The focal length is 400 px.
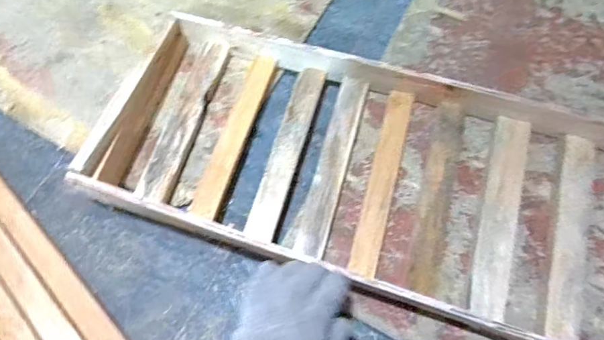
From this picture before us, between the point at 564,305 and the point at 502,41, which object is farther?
the point at 502,41

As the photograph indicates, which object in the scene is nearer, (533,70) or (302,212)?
(302,212)

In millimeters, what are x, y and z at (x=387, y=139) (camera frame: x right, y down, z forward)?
(117, -43, 570)

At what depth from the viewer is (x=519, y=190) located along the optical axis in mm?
548

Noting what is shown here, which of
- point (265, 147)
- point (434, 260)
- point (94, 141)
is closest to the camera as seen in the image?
point (94, 141)

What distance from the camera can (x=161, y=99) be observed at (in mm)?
595

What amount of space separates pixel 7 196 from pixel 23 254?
0.096 m

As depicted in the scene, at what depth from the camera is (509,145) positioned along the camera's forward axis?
569 mm

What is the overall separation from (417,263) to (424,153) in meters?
0.155

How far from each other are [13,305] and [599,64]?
2.952ft

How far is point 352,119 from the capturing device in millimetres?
583

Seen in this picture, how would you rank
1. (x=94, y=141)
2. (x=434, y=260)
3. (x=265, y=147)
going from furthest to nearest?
(x=265, y=147), (x=434, y=260), (x=94, y=141)

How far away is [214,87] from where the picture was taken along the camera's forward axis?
0.598 m

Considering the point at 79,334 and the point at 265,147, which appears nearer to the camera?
the point at 79,334

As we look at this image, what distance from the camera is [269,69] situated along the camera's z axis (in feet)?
1.998

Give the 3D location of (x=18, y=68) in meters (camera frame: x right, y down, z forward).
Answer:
(-0.459, -0.165, 0.607)

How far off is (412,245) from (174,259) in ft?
1.021

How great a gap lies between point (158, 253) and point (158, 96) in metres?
0.234

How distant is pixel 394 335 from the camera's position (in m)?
0.496

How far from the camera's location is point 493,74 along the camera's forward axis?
642 millimetres

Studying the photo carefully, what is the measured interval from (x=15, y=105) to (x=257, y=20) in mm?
407

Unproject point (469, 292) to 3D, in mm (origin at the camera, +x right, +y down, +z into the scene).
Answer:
(199, 147, 505)

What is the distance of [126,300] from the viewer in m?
0.510
